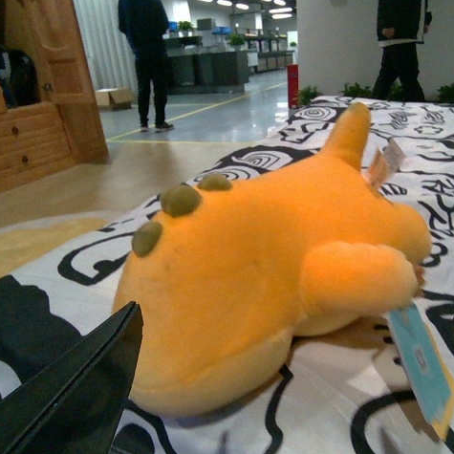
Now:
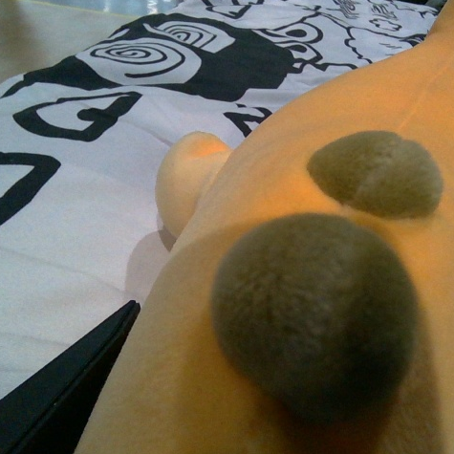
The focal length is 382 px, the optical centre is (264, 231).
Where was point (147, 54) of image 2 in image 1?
[227, 176]
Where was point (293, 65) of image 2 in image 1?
hidden
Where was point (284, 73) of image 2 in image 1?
hidden
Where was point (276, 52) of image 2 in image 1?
hidden
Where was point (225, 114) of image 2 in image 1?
hidden
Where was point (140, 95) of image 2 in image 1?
hidden
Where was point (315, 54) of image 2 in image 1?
hidden
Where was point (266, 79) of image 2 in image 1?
hidden
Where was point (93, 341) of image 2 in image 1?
on the gripper
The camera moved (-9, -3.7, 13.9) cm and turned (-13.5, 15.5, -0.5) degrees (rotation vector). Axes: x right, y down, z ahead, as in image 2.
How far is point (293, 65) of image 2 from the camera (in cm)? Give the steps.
In image 1: hidden, so can't triangulate
Depth ≈ 47.6 cm
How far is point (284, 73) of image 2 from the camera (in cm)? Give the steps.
In image 1: hidden, so can't triangulate
Depth ≈ 44.6 cm
